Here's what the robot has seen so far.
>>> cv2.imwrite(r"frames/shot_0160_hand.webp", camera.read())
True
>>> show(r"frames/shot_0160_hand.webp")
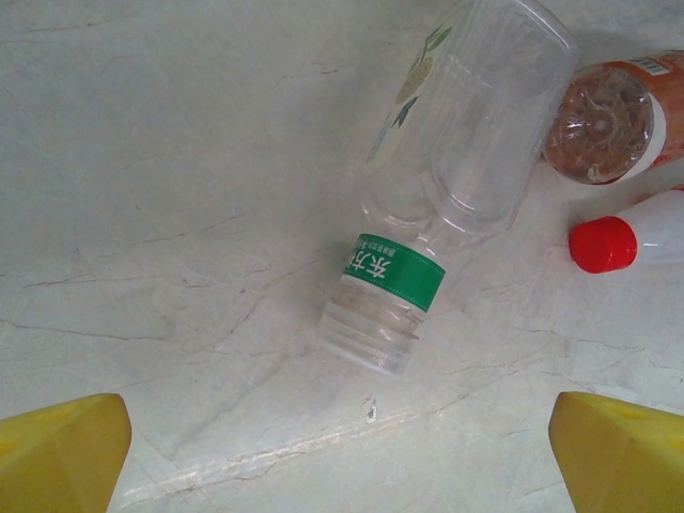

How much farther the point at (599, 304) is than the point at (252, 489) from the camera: 0.066 metres.
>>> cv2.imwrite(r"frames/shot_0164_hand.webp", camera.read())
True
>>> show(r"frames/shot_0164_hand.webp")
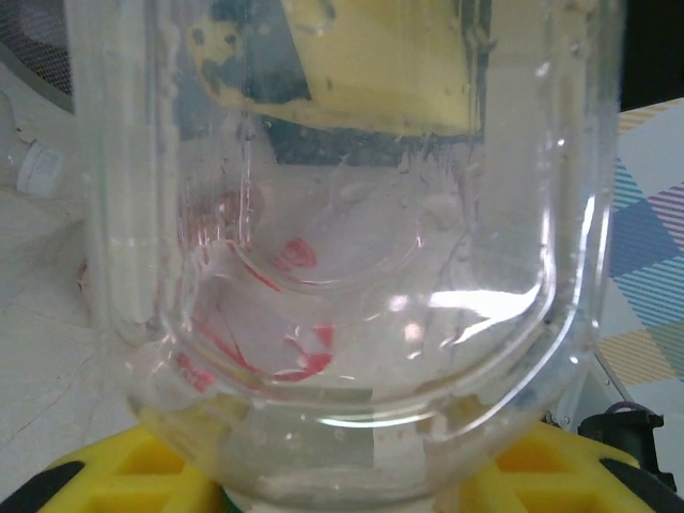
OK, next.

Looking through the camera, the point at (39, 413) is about 0.229 metres away.
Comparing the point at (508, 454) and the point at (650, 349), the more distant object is the point at (650, 349).
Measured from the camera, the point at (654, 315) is 0.585 metres away.
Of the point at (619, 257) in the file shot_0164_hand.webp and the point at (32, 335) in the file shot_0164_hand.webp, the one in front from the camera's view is the point at (32, 335) in the file shot_0164_hand.webp.
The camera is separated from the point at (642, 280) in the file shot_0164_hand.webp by 0.576 metres.
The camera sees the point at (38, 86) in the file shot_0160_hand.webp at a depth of 0.161 metres.
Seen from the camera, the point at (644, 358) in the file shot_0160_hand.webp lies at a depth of 0.268 metres.
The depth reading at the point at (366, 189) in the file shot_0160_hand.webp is 0.205 metres.
